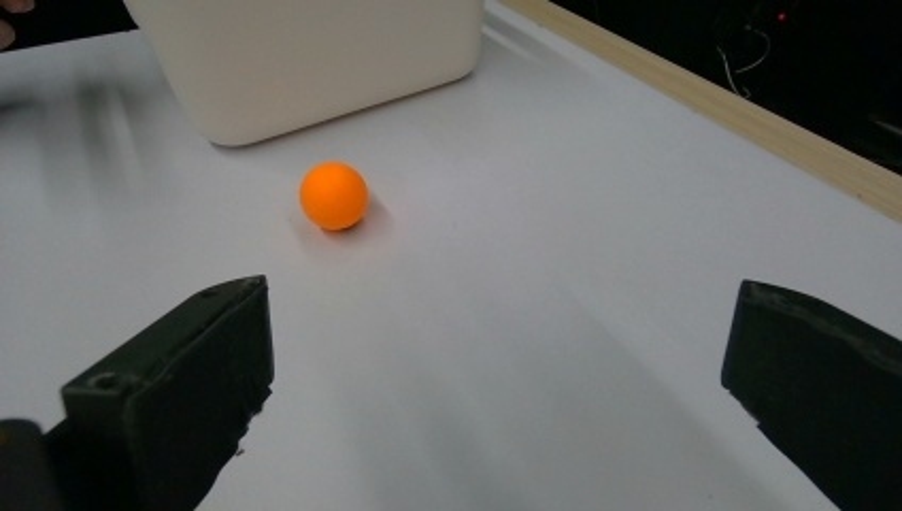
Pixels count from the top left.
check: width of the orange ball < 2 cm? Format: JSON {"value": false}
